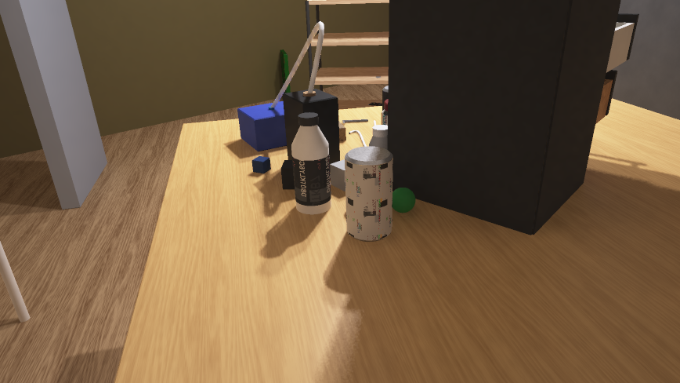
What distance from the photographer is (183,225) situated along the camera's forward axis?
2.386 ft

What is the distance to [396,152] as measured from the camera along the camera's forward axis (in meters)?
0.78

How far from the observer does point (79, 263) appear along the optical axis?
1770 millimetres

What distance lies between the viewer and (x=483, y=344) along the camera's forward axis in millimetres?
478

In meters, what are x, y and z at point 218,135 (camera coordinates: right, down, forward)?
(-0.291, -0.134, 1.129)

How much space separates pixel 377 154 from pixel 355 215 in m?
0.09

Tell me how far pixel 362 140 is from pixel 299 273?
1.671ft

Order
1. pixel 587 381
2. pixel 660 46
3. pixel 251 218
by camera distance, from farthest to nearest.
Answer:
pixel 660 46, pixel 251 218, pixel 587 381

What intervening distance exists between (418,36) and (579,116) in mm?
263

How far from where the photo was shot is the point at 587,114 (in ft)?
2.37

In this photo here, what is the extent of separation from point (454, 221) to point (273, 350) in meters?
0.35

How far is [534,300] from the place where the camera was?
1.765 ft

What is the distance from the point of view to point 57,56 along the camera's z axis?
2144 mm

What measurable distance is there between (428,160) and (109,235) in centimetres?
164.5

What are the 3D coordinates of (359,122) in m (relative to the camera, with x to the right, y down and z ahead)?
(0.049, -0.175, 1.189)

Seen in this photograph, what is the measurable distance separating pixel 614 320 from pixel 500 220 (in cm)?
21.9

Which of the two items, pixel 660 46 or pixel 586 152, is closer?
pixel 586 152

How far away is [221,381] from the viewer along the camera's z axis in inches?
17.60

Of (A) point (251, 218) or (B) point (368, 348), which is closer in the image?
(B) point (368, 348)

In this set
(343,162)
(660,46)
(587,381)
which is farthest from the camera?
(660,46)

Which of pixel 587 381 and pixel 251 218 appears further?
pixel 251 218

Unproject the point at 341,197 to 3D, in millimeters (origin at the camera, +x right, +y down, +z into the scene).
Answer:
(3, 10, 800)

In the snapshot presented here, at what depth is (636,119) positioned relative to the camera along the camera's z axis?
1.14m
